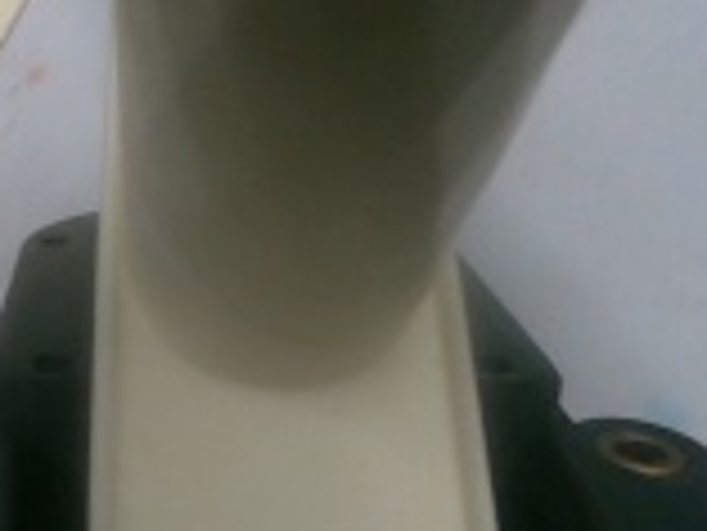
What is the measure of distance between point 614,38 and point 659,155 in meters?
0.030

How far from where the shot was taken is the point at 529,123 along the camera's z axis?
0.699 ft

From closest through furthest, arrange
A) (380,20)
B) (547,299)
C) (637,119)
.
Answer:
(380,20), (547,299), (637,119)

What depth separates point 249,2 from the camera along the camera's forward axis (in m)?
0.056

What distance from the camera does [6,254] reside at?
0.180 m

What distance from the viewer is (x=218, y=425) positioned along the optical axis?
0.251 ft

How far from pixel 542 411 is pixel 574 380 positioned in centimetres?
10.5

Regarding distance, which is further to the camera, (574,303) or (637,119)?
(637,119)

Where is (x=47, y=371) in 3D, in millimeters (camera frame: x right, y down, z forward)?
(-26, 9, 81)

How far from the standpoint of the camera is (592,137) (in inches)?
8.42

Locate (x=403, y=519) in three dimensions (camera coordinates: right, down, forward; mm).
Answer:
(3, 19, 75)

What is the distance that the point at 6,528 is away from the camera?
2.45 inches

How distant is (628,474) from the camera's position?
7.5cm

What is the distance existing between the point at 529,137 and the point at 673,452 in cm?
13.9

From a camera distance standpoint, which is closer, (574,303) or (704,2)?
(574,303)

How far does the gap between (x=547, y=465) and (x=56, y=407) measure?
39mm

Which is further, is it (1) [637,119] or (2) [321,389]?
(1) [637,119]

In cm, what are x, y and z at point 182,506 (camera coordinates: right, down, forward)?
(-1.3, 1.8, 7.2)

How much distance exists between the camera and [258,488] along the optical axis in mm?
74

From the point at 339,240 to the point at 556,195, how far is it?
142mm

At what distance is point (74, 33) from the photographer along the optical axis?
207 mm

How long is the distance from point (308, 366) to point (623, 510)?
0.025 metres

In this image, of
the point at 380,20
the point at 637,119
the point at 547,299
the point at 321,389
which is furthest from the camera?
the point at 637,119
